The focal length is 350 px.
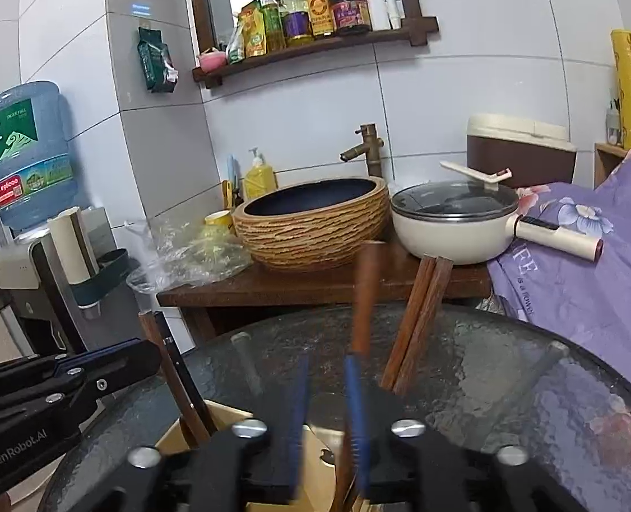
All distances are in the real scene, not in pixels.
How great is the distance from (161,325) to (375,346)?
38.3 cm

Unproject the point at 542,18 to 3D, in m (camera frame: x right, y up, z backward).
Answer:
(0.678, 0.738, -0.686)

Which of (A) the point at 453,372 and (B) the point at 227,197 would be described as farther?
(B) the point at 227,197

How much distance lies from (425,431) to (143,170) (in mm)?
928

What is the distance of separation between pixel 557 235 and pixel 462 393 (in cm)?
35.6

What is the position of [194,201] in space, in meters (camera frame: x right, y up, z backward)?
(-0.380, 0.174, -1.027)

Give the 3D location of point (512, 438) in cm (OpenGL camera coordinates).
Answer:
(21.0, -19.3, -28.5)

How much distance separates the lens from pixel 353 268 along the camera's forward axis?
74.9cm

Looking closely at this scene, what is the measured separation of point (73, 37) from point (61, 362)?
1032mm

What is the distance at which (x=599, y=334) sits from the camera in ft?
1.376

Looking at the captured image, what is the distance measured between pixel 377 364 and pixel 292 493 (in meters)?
0.420

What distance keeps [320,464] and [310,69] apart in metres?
1.040

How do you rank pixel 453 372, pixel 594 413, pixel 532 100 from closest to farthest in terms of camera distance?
pixel 594 413 → pixel 453 372 → pixel 532 100

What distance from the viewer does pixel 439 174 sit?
3.249ft

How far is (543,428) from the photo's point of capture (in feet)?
0.918

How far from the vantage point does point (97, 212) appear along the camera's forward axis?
0.831 metres

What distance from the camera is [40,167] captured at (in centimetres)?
65.1

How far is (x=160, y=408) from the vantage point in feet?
1.431

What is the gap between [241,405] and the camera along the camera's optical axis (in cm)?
42.8

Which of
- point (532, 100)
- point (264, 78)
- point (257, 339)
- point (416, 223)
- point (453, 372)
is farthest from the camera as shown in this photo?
point (264, 78)

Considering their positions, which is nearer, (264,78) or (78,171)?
(78,171)

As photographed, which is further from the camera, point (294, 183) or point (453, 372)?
point (294, 183)

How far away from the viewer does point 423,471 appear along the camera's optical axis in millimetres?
60
